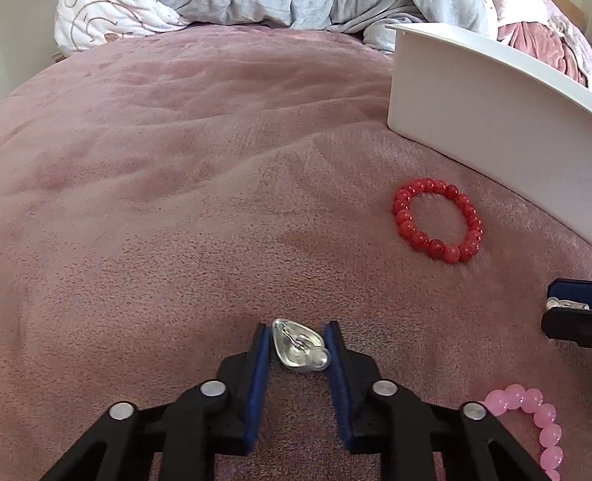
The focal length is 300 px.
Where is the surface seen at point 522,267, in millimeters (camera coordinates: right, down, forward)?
(138, 14, 144)

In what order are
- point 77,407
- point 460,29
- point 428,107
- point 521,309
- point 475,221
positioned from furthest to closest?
point 460,29
point 428,107
point 475,221
point 521,309
point 77,407

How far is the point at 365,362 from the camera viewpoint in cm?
9.0

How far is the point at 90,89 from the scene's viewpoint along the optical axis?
0.29 m

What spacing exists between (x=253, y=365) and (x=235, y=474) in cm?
4.2

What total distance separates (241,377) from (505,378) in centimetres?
11.6

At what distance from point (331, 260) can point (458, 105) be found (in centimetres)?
16.2

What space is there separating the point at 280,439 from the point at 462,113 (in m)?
0.24

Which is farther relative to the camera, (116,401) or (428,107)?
(428,107)

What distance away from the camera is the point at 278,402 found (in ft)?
0.32

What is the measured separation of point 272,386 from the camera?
0.10 meters

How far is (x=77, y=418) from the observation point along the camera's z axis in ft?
0.26

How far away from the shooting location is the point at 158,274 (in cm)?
13.1

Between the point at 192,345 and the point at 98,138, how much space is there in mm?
220

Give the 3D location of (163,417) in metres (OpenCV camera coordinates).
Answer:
(-0.037, 0.048, 0.067)

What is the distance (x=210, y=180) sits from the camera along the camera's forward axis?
18.5 centimetres

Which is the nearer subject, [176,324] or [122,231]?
[176,324]

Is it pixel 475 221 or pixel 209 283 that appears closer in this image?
pixel 209 283

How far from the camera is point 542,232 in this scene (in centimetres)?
16.1

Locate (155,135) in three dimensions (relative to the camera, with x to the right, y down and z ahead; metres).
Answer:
(-0.120, -0.092, 0.227)

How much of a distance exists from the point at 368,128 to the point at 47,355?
10.66 inches

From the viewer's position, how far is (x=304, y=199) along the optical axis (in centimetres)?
17.2

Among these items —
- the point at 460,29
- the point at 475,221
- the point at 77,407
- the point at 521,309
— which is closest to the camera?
the point at 77,407
